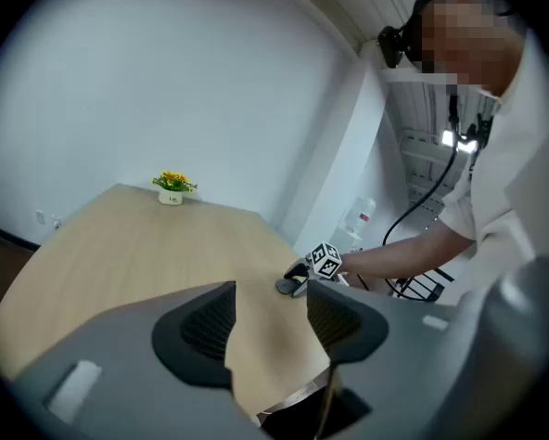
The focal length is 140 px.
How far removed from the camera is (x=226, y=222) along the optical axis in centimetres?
76.9

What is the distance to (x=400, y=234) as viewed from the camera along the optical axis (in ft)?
10.065

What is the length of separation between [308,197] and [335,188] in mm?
263

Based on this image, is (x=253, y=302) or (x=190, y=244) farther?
(x=190, y=244)

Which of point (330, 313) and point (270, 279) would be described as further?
point (270, 279)

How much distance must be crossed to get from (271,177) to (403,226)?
13.356 ft

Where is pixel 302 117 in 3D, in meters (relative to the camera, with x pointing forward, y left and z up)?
(0.989, -0.235, 0.849)

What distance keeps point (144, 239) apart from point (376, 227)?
140.71 inches

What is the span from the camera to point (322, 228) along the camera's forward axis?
4.428 feet

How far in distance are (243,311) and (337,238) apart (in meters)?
1.813

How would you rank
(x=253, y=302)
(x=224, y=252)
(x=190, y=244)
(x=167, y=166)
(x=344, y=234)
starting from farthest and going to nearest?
1. (x=344, y=234)
2. (x=167, y=166)
3. (x=224, y=252)
4. (x=190, y=244)
5. (x=253, y=302)

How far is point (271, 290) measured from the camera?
0.437m

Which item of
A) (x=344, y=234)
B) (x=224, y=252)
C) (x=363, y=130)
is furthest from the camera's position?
(x=344, y=234)

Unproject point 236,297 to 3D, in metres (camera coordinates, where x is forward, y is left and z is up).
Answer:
(0.356, 0.104, -0.217)

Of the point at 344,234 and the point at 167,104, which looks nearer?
the point at 167,104

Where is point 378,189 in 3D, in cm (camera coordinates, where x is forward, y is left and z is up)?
(211.8, -185.1, 52.8)

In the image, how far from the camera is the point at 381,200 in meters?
2.319

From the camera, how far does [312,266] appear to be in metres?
0.427

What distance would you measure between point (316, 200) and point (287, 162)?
0.408 m

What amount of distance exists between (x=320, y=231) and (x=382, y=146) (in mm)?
1790

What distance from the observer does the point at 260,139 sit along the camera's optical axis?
0.911 meters

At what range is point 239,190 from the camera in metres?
1.011

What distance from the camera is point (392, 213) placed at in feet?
9.582
